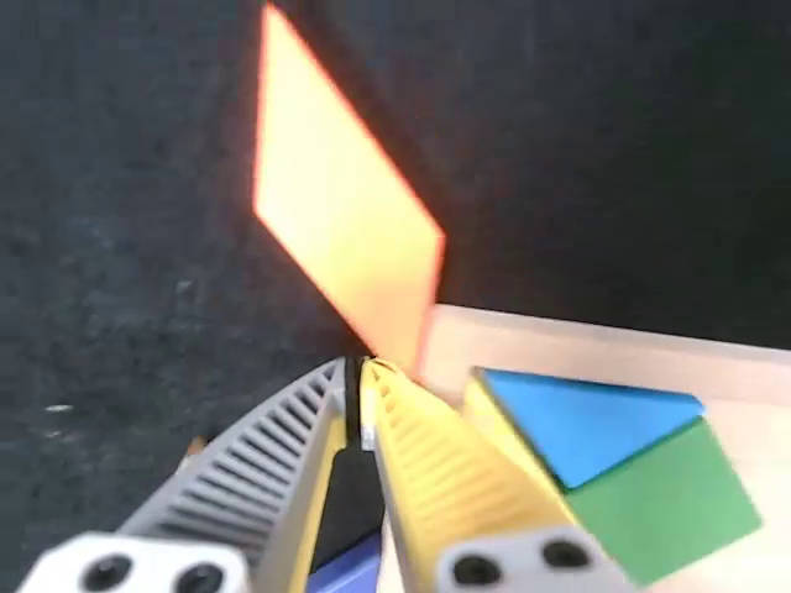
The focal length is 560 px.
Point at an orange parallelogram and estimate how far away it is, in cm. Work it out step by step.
Location: (334, 198)
Edge pixels: (274, 235), (385, 152)
Apparent size = √((385 − 274)² + (235 − 152)²) = 139 px
Real size ≈ 2.6 cm
Distance = focal length × real size ÷ apparent size = 560 × 2.6 ÷ 139 = 10.5 cm
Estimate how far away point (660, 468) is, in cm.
12.3
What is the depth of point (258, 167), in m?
0.11
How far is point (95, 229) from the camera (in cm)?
10.9
